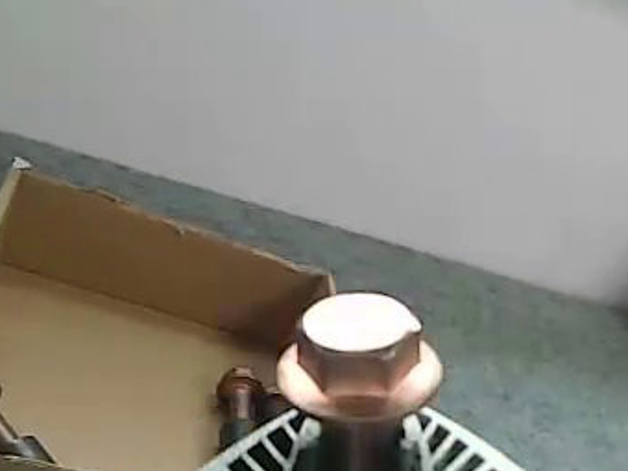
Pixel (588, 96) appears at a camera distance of 535 mm.
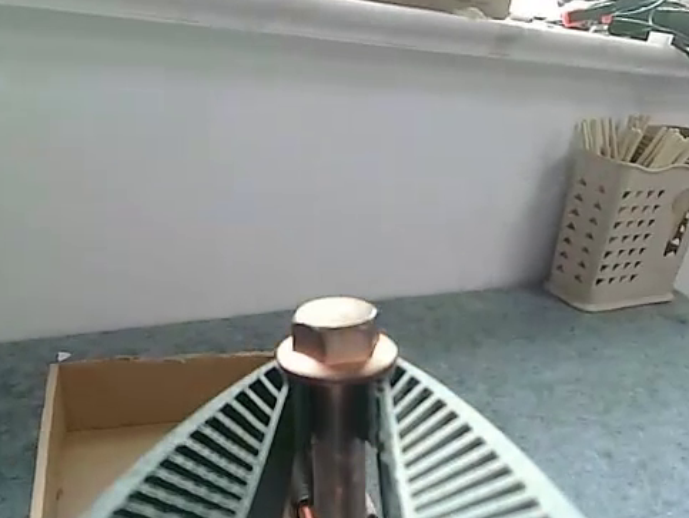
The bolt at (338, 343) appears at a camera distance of 113 mm.
